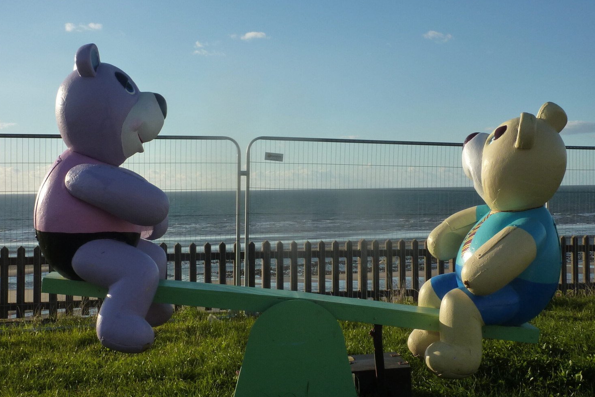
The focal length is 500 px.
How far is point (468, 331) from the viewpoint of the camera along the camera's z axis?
2.75 metres

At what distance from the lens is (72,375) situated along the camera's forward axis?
366cm

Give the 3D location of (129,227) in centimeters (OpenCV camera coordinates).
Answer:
(-94, 16, 283)

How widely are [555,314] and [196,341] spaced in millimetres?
3733

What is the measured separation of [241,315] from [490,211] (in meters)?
3.15

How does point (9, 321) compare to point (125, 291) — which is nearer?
point (125, 291)

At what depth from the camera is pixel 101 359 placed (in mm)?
4040

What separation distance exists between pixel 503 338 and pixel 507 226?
0.65m

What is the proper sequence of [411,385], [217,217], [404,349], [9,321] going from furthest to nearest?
[217,217] > [9,321] > [404,349] > [411,385]

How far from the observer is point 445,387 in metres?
3.40

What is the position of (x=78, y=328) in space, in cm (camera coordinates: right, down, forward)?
(-221, 130, 508)

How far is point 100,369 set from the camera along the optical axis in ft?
12.4

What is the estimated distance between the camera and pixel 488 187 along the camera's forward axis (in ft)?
9.87

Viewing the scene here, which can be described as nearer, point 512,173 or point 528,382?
point 512,173

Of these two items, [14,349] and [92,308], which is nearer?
[14,349]

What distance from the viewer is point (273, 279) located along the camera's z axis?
11810 millimetres

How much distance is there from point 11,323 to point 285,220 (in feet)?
68.5

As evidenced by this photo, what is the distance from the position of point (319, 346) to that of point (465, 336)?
0.80 m

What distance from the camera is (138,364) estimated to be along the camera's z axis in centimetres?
383

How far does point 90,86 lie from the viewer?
2.76 meters

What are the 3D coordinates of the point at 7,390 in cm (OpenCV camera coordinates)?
(-194, 128, 339)

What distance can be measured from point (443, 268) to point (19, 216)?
21352 mm

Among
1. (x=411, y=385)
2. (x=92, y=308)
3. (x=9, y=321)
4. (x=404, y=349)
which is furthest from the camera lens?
(x=92, y=308)
